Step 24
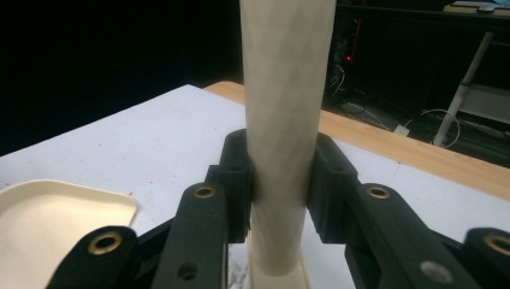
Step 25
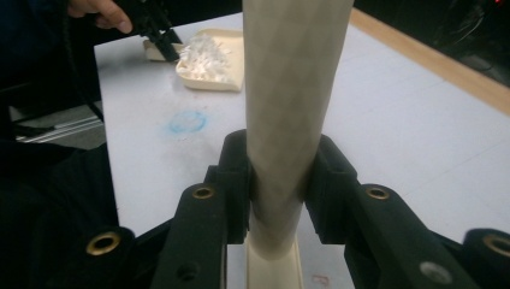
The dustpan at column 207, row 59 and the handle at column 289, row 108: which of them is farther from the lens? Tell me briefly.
The dustpan, I'd say.
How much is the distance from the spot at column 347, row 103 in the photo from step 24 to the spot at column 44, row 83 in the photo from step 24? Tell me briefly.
Roughly 175.6 cm in a straight line.
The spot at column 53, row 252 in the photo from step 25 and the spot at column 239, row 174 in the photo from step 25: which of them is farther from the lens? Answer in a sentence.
That's the spot at column 53, row 252 in the photo from step 25.
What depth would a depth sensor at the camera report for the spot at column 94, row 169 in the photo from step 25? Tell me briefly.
37.6 cm or so.
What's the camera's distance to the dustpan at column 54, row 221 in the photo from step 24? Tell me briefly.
Approximately 23.8 cm.
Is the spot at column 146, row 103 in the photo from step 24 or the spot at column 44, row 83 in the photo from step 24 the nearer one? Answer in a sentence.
The spot at column 146, row 103 in the photo from step 24 is nearer the lens.
